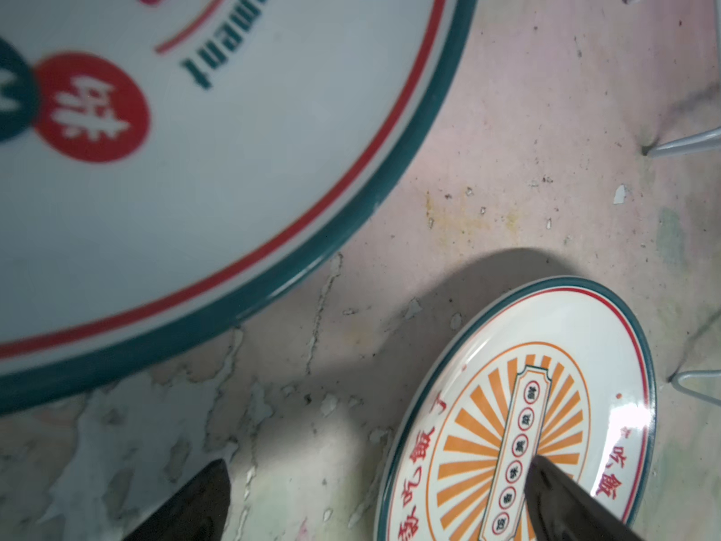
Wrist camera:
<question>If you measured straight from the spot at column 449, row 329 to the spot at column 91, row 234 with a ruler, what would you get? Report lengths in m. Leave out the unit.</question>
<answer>0.120</answer>
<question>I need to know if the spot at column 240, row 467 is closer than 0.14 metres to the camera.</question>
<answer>yes</answer>
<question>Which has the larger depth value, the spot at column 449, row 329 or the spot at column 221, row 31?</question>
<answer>spot at column 449, row 329</answer>
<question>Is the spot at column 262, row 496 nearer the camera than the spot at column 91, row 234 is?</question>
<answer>no</answer>
